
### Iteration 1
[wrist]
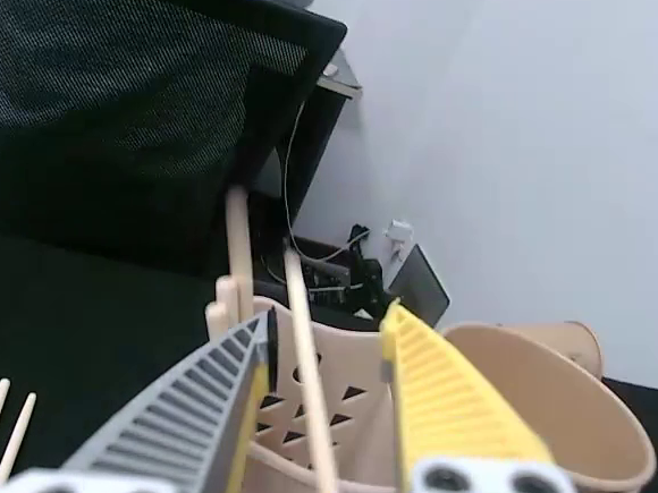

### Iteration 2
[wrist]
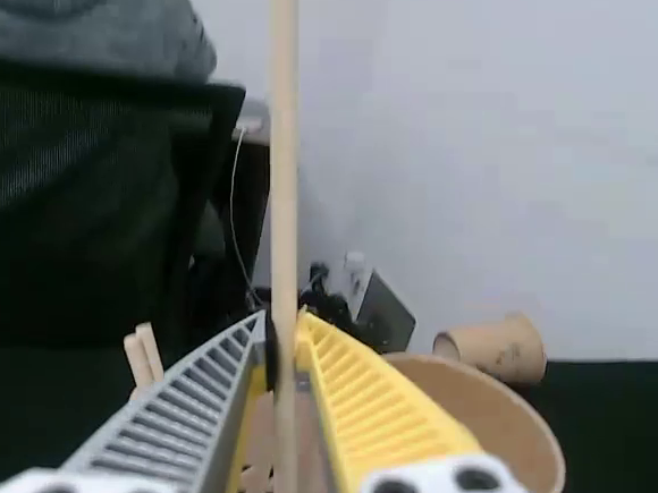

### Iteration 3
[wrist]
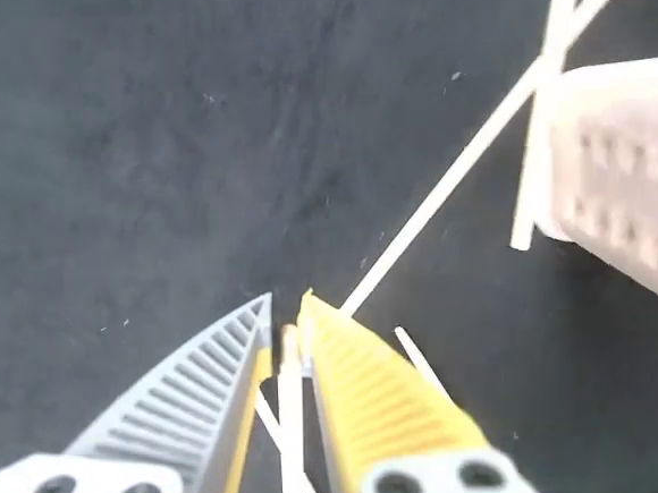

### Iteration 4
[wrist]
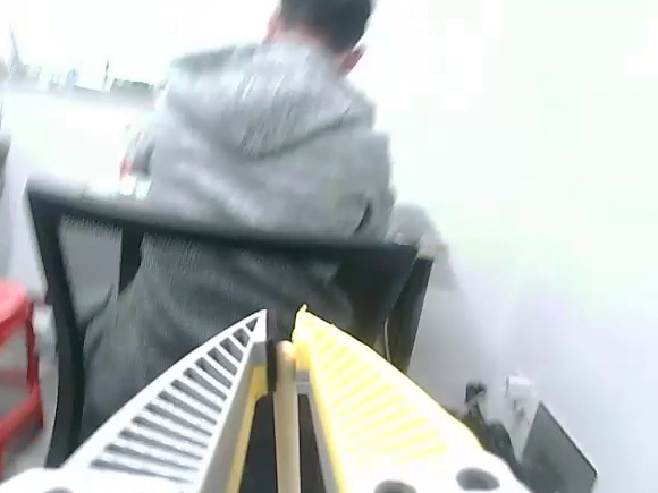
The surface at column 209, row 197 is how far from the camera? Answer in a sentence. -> The surface at column 209, row 197 sits 0.75 m from the camera.
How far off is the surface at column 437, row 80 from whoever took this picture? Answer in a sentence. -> From the look of it, the surface at column 437, row 80 is 1.91 m from the camera.
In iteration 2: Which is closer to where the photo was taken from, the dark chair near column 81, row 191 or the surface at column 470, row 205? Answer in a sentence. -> Of the dark chair near column 81, row 191 and the surface at column 470, row 205, the shallower in depth is the dark chair near column 81, row 191.
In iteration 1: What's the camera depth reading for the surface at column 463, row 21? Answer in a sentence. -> The camera sees the surface at column 463, row 21 at a depth of 1.50 m.
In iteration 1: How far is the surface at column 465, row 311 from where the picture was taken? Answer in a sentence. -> The distance from the camera to the surface at column 465, row 311 is 1.30 m.
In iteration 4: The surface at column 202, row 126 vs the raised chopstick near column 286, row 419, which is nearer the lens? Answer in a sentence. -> Depth-wise, of the surface at column 202, row 126 and the raised chopstick near column 286, row 419, the nearer is the raised chopstick near column 286, row 419.
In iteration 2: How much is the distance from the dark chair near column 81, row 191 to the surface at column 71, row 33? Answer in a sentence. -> A string stretched from the dark chair near column 81, row 191 to the surface at column 71, row 33 would measure 0.21 m.
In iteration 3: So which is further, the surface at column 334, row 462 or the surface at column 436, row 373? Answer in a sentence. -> Ranking the surface at column 334, row 462 and the surface at column 436, row 373 by depth, the farther comes out as the surface at column 436, row 373.
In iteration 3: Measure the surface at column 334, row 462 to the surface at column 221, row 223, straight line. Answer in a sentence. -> The estimated distance from the surface at column 221, row 223 to the surface at column 334, row 462 is 0.15 m.
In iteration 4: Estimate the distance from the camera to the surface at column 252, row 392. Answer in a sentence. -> From where the picture was taken, the surface at column 252, row 392 is about 0.11 m away.
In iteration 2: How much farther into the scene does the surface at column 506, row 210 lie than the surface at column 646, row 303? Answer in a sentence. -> The depth gap between the surface at column 646, row 303 and the farther surface at column 506, row 210 is 0.25 m.
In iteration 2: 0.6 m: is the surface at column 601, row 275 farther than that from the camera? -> Yes
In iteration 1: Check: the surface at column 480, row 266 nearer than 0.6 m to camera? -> No
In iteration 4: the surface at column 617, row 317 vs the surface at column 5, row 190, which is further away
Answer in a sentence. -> Of the pair the surface at column 617, row 317 and the surface at column 5, row 190, the one farther out is the surface at column 5, row 190.
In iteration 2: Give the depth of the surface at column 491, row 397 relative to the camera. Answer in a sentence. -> The surface at column 491, row 397 lies at roughly 0.21 m from the camera.
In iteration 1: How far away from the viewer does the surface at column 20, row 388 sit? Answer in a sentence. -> The camera is separated from the surface at column 20, row 388 by 0.30 m.
